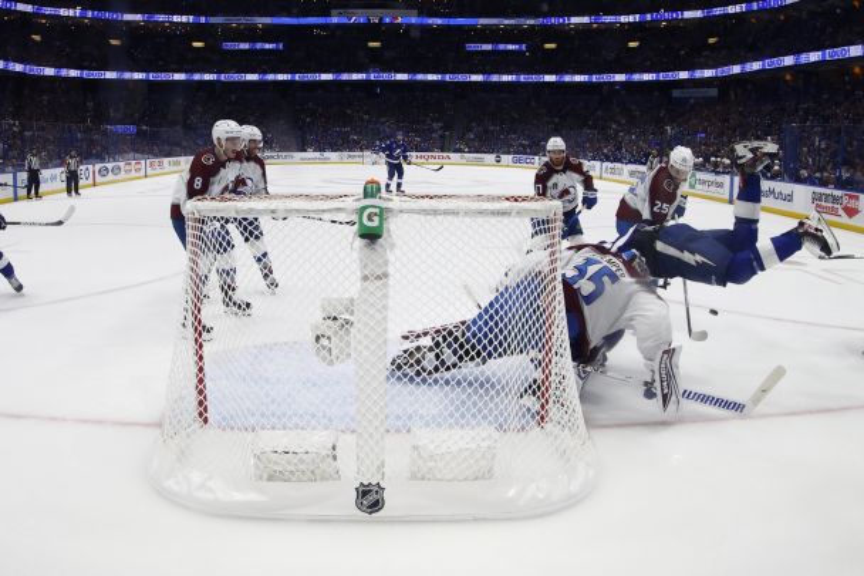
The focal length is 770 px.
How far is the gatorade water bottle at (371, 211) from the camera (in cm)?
241.2
